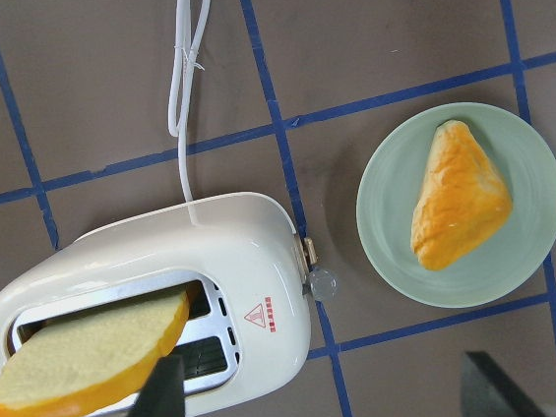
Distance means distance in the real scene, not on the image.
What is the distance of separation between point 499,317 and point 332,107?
0.929 ft

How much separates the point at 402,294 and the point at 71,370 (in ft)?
1.075

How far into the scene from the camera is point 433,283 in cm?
46.2

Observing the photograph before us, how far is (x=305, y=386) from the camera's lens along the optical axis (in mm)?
495

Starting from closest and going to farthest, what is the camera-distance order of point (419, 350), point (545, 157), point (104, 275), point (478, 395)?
point (478, 395)
point (104, 275)
point (545, 157)
point (419, 350)

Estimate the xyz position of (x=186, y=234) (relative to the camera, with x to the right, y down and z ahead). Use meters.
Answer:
(-0.064, 0.018, 0.318)

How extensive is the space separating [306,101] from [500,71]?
0.191m

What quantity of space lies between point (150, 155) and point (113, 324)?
0.197 m

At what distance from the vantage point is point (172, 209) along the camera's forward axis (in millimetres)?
442

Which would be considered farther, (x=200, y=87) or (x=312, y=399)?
(x=312, y=399)

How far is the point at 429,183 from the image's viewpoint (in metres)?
0.422

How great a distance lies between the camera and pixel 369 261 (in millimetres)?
468

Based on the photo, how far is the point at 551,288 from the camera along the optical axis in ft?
1.551

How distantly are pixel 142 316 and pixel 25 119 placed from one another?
264mm

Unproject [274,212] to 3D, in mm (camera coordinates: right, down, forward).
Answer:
(-3, 4, 398)

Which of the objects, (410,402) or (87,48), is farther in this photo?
(410,402)

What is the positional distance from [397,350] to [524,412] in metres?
0.394

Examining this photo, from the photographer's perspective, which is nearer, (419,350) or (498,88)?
(498,88)

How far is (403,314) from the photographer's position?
1.570 ft

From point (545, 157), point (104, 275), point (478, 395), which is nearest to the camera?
point (478, 395)

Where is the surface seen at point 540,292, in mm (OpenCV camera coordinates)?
(276, 89, 473)

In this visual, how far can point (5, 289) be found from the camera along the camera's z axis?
0.316 metres

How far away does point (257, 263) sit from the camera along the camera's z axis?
0.305 meters
